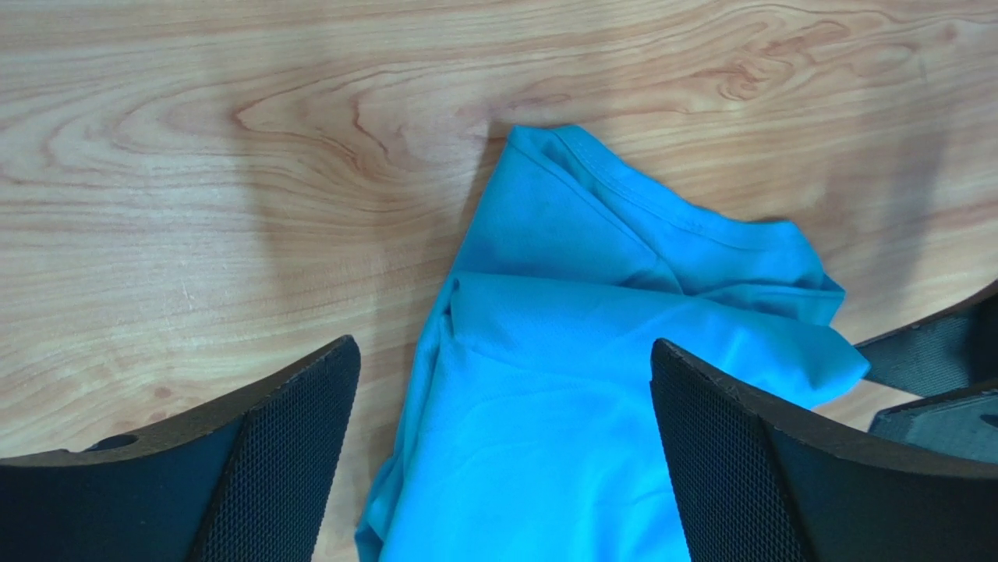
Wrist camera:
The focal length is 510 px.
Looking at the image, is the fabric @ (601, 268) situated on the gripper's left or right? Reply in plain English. Right for the fabric.
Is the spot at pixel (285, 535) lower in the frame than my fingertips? Yep.
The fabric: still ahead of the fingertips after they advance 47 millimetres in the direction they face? Yep
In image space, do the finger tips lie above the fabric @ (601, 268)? Nope.
